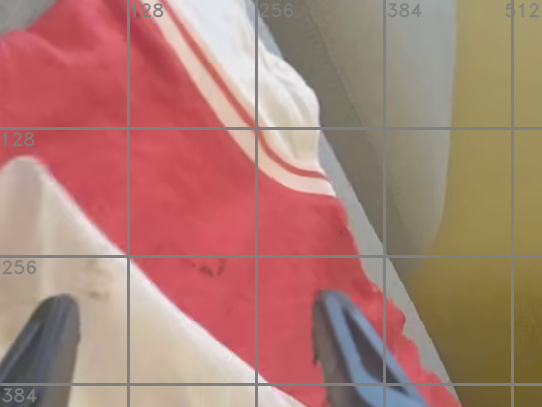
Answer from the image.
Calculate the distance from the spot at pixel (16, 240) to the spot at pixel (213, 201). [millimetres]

Straight line: 96 mm.

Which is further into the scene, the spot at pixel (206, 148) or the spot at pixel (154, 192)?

Farther: the spot at pixel (206, 148)

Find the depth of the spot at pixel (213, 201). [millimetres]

It's 215 mm away.

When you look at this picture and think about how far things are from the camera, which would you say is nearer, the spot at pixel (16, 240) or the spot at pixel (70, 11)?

The spot at pixel (16, 240) is nearer.

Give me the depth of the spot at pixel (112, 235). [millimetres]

Around 165 mm.

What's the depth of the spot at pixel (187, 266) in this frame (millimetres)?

That's 194 mm.

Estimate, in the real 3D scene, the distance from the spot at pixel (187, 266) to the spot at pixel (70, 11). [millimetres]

Straight line: 83 mm.

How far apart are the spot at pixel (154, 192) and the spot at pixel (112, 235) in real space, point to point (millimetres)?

Just about 26 mm.

